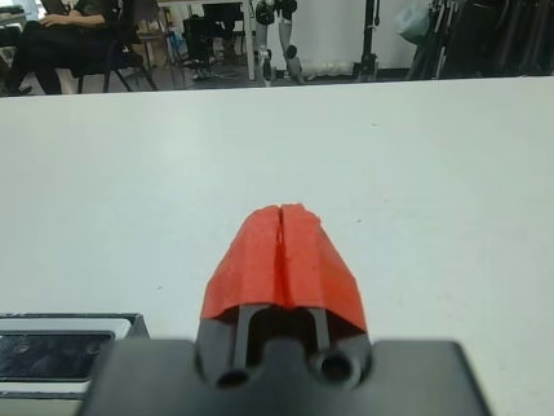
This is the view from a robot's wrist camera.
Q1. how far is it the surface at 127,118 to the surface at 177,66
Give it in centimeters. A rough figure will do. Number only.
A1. 345

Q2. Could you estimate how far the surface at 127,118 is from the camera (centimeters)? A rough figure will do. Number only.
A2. 58

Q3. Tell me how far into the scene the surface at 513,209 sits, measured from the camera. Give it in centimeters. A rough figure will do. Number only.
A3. 29

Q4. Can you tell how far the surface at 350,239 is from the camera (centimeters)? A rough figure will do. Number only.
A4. 27

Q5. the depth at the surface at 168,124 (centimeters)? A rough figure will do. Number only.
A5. 54

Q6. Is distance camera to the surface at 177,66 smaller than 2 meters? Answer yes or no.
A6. No

